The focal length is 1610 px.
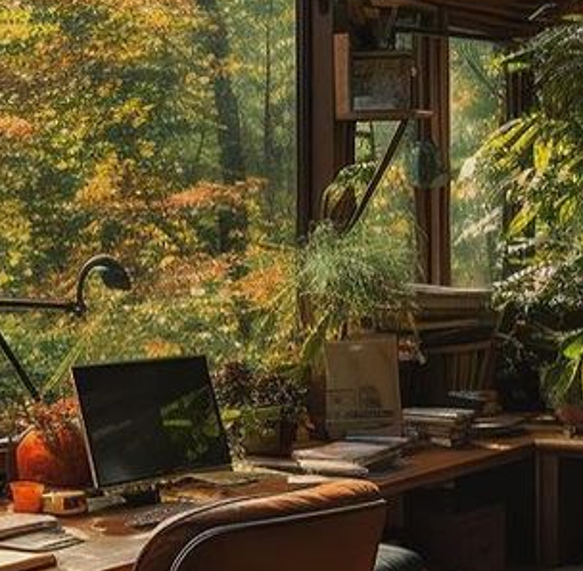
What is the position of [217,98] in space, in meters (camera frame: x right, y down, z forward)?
(-0.22, -0.56, 4.90)

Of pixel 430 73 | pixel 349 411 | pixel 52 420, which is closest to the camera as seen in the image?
pixel 52 420

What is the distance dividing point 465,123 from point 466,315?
2.53 ft

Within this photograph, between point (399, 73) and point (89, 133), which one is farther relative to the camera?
point (399, 73)

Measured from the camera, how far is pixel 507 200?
5570 mm

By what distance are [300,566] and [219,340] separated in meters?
2.06

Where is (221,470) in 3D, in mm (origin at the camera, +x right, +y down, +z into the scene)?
(-182, 481, 4167)

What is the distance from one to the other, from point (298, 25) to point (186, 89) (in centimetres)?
75

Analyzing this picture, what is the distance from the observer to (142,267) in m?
4.53

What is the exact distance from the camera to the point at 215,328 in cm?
484

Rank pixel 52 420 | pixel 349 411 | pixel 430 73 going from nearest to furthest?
pixel 52 420
pixel 349 411
pixel 430 73

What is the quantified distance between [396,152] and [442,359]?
2.46ft

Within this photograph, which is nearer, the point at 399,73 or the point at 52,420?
the point at 52,420

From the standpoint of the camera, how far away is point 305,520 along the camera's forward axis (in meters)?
2.80

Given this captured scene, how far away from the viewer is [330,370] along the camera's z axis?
4.89 metres

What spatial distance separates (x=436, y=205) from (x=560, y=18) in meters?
0.77

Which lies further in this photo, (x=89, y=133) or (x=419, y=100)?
(x=419, y=100)

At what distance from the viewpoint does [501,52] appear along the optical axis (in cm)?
610

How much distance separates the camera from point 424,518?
498 centimetres

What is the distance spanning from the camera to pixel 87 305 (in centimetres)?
434

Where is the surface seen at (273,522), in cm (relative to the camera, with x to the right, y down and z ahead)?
(-3, 40, 273)

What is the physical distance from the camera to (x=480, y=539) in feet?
16.5

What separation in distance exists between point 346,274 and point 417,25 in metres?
1.04
